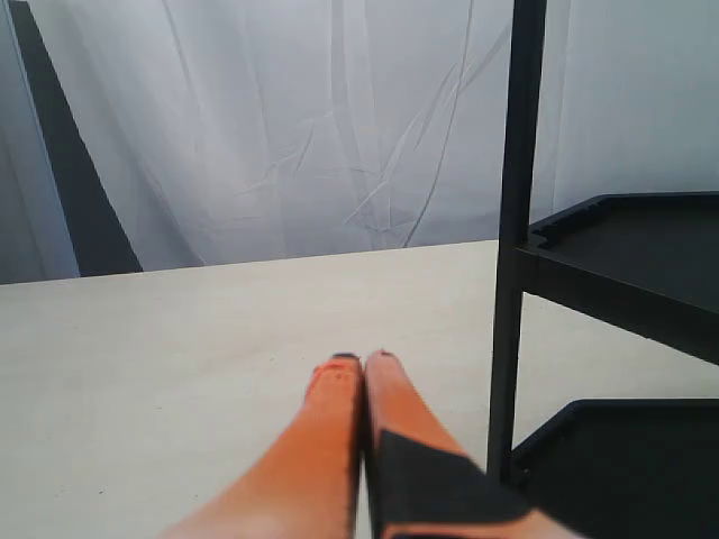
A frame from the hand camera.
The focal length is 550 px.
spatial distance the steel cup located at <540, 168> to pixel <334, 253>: No steel cup in this image
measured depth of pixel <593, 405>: 43.0 cm
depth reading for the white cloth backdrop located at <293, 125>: 71.4 cm
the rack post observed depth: 28.1 cm
